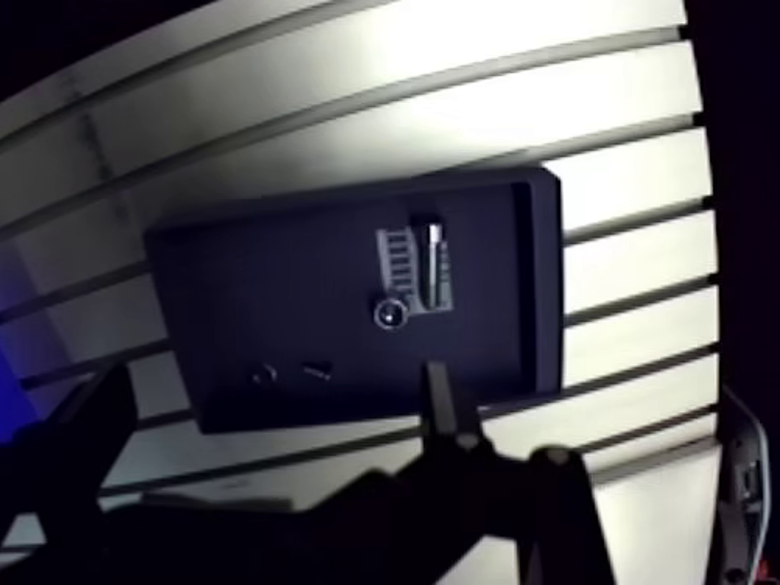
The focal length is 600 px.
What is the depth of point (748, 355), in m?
1.39
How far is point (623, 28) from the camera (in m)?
0.27
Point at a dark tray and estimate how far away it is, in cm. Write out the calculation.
Location: (274, 268)
Edges: (168, 327), (560, 277)
Size in the image = sqrt((560 - 168)^2 + (327 - 277)^2) = 395 px
Physical size: about 20.8 cm
Depth = focal length * physical size / size in the image = 600 * 20.8 / 395 = 31.6 cm
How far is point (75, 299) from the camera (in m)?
0.33
